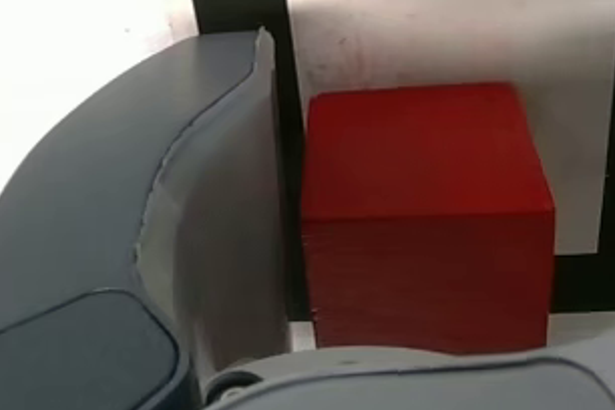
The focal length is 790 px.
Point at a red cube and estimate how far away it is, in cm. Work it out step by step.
Location: (427, 212)
Opposite edges: (302, 219), (553, 219)
Apparent size = 553 − 302 = 251 px
True size ≈ 3.9 cm
Depth = focal length × true size ÷ apparent size = 790 × 3.9 ÷ 251 = 12.3 cm
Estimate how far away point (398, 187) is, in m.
0.130
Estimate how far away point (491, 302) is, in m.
0.129
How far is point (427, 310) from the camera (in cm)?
13.2
